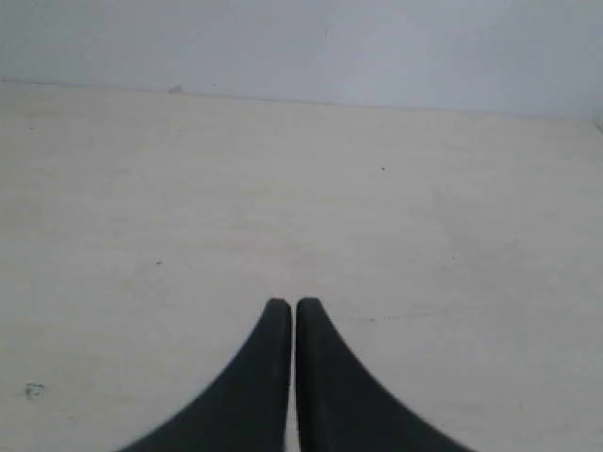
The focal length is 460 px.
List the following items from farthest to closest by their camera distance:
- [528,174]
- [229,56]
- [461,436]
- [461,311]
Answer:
[229,56] > [528,174] > [461,311] > [461,436]

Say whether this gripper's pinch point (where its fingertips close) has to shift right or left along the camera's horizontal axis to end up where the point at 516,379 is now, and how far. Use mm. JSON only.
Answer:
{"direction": "right", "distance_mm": 142}

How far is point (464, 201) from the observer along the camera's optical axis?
0.481 meters

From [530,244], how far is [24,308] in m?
0.417

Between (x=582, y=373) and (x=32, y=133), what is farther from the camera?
(x=32, y=133)

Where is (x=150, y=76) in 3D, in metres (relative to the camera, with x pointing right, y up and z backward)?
(-0.221, 0.192, -0.688)

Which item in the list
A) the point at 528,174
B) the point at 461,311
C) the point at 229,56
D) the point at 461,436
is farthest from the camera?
the point at 229,56

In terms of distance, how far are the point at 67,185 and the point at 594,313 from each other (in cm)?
47.9

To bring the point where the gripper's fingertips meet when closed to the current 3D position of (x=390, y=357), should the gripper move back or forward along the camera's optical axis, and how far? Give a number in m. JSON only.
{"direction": "forward", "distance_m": 0.196}

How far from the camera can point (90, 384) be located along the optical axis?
0.942 feet

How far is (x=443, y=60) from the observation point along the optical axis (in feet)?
2.068

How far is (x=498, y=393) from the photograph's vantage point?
0.974ft

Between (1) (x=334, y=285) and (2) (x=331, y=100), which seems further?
(2) (x=331, y=100)

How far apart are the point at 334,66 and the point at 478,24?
0.189m

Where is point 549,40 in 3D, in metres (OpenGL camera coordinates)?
(0.320, 0.214, -0.601)

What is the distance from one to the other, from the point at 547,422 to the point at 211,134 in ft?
1.482

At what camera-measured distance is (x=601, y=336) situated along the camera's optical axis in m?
0.340

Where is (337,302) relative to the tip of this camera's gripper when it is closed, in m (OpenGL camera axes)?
(0.029, -0.041, -0.234)

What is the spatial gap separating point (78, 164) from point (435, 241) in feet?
1.229

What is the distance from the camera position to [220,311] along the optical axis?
340 millimetres

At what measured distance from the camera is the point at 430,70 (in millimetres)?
639

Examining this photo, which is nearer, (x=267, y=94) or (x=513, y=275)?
(x=513, y=275)

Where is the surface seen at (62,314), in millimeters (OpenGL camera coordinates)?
(-167, -76, -330)

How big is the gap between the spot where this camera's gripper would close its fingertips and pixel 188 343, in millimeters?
217

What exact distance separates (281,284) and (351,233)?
0.095 metres

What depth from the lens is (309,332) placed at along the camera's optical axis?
0.316 feet

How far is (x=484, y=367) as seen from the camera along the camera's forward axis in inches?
12.28
